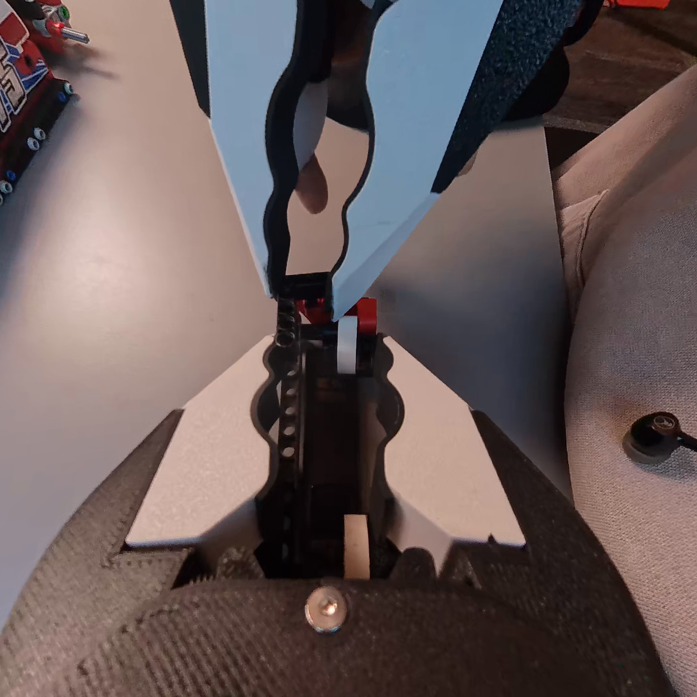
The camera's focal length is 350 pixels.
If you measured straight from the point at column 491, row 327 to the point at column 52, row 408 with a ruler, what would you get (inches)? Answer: Around 8.1 in, point to point.
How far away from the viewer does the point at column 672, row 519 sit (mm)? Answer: 105 mm, roughly.
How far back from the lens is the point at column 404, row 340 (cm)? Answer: Close to 17.5 cm.
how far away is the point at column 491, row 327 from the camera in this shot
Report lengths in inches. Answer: 7.2 in from the camera.
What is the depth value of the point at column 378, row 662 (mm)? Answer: I'd estimate 42 mm.
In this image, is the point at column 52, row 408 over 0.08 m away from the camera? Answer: Yep.
